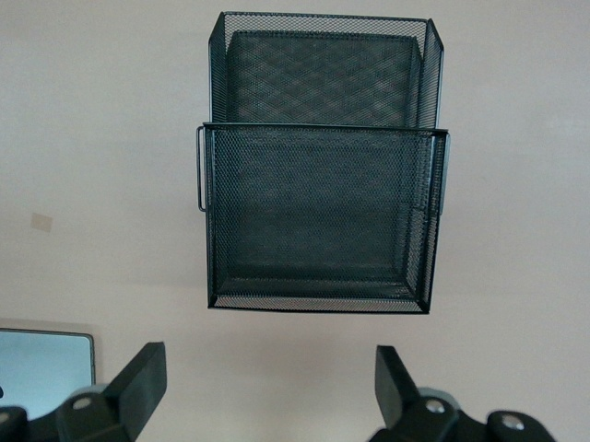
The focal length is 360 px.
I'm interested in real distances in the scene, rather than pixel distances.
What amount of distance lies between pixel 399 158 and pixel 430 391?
368 millimetres

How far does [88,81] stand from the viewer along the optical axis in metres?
0.492

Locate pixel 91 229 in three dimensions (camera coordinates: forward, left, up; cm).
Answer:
(53.3, 30.9, -1.1)

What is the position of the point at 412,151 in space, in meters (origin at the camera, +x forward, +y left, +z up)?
(0.502, -0.162, 0.100)

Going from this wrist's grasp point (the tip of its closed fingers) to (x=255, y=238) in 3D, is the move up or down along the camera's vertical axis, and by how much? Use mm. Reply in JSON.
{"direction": "up", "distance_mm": 35}

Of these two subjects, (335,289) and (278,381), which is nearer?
(335,289)

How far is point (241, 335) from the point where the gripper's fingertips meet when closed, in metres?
0.427

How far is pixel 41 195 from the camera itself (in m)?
0.522

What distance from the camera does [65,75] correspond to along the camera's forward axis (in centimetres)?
49.0

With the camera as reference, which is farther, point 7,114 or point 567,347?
point 567,347

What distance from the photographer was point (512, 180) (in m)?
0.521

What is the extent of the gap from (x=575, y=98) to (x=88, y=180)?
0.708 metres

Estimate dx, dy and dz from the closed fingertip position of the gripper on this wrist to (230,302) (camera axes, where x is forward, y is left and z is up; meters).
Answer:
(0.241, 0.066, -0.031)

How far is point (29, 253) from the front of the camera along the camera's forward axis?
1.770 feet

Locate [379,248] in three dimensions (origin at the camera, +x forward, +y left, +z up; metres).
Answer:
(0.534, -0.122, -0.038)

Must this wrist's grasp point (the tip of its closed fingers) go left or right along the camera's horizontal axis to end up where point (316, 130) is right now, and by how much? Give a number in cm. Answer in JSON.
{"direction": "right", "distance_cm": 3.1}

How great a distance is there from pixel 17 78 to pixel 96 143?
0.132m

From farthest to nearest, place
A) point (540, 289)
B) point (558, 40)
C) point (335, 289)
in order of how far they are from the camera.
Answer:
point (540, 289)
point (558, 40)
point (335, 289)

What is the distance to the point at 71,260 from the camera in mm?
542

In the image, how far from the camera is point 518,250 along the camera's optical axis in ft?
1.774

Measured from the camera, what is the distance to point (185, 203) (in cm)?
52.5

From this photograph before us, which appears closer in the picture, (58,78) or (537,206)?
(58,78)

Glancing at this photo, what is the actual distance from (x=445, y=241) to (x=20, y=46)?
66.2cm

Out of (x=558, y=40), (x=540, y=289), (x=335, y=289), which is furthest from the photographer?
(x=540, y=289)

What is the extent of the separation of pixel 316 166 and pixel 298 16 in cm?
19.0

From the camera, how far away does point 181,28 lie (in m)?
0.480

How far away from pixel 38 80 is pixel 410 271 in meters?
0.568
